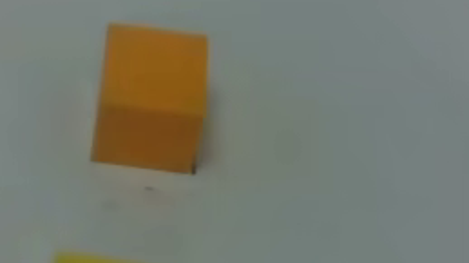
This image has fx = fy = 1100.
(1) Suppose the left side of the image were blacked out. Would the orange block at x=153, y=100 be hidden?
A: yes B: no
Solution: A
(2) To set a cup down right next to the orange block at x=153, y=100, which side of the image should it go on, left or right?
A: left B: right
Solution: A
